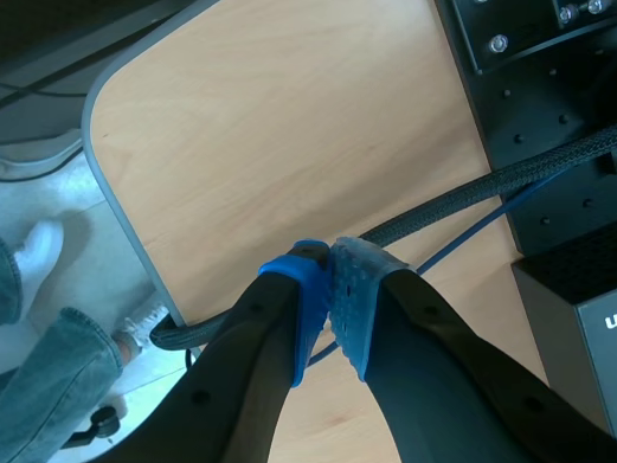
the point at (x=397, y=312) range from camera - 9.5 cm
the point at (x=17, y=63) depth - 44.0 cm
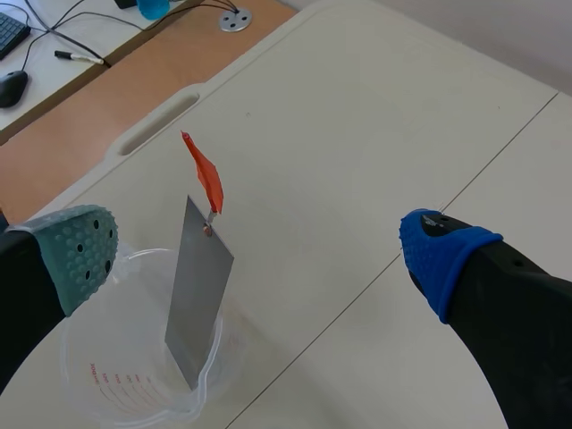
the point at (x=332, y=355) range from camera - 24.8 cm
the point at (x=468, y=392) depth - 22.6 cm
